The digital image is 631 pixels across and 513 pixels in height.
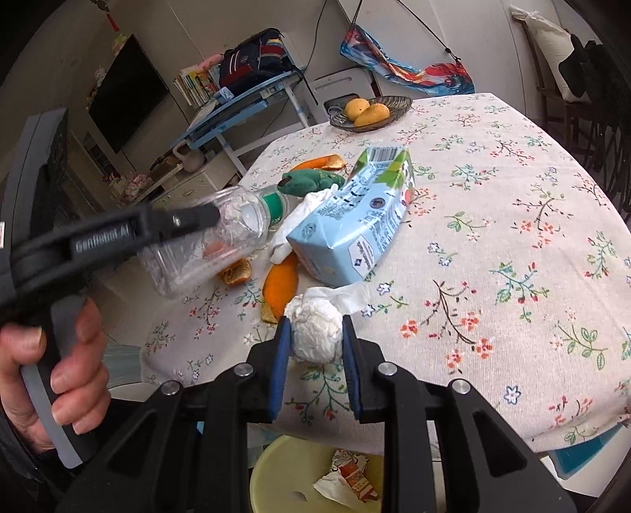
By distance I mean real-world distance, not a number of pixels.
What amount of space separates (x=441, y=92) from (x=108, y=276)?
383.4cm

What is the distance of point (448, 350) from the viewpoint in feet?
0.351

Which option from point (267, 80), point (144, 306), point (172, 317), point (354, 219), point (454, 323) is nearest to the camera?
point (454, 323)

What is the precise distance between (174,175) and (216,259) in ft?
6.005

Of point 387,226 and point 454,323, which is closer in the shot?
point 454,323

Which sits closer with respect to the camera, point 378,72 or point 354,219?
point 354,219

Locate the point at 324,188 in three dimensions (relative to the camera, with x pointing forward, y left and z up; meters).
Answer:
(0.209, -0.008, 0.068)

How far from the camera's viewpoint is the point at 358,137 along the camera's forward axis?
33.1 centimetres

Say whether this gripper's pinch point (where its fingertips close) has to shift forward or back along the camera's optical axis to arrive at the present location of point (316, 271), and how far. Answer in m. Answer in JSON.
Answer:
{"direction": "forward", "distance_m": 0.034}

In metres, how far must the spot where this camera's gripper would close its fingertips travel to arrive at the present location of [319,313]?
0.021

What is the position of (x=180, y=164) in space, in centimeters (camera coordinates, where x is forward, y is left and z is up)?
(142.0, 96.0, 70.9)

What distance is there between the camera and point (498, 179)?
16.3 cm

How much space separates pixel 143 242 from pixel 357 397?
10.6cm

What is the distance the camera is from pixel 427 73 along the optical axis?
2.450 feet

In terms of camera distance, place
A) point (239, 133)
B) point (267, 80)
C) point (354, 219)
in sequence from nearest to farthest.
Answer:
1. point (354, 219)
2. point (267, 80)
3. point (239, 133)

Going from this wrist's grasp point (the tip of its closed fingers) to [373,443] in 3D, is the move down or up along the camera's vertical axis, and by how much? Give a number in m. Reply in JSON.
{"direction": "down", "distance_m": 0.054}

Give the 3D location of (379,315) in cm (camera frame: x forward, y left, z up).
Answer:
(14.0, -3.8, -3.0)

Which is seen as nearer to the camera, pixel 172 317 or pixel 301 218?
pixel 301 218

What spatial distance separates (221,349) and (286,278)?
77mm

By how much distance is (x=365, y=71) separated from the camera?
87.2 cm

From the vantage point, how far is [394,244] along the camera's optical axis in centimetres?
17.2

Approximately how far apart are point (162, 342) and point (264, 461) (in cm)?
21.1

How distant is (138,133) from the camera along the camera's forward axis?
159.9 cm

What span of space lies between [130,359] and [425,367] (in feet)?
2.303

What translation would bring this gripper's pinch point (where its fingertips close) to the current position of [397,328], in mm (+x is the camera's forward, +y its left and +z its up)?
(0, -46, 0)

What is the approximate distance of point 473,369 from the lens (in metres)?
0.093

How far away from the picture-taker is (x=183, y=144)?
4.361 feet
